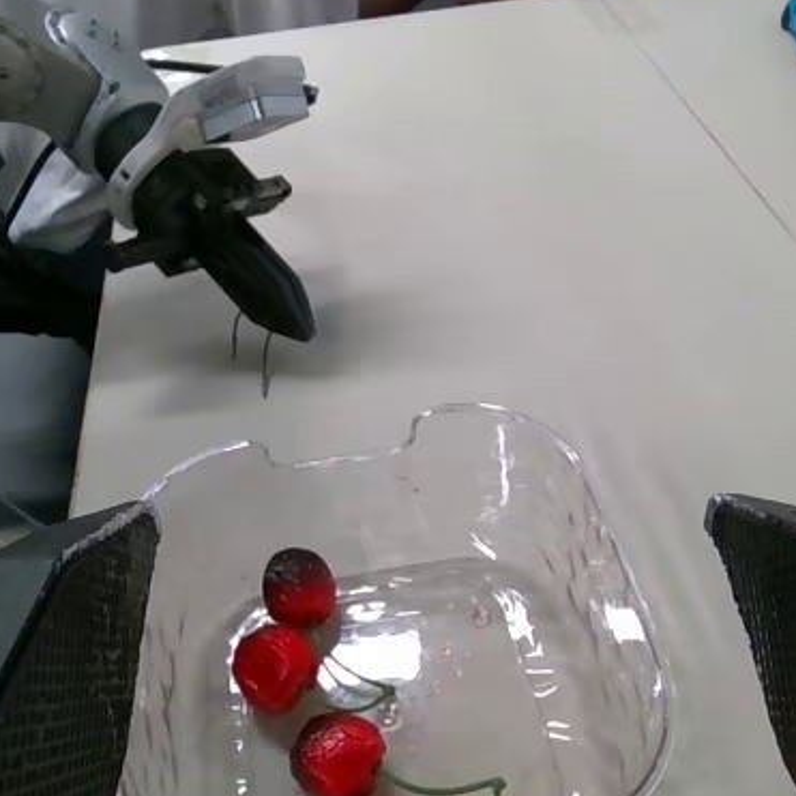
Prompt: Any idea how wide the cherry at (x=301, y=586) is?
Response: 28 millimetres

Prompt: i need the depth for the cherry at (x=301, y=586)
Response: 317 millimetres

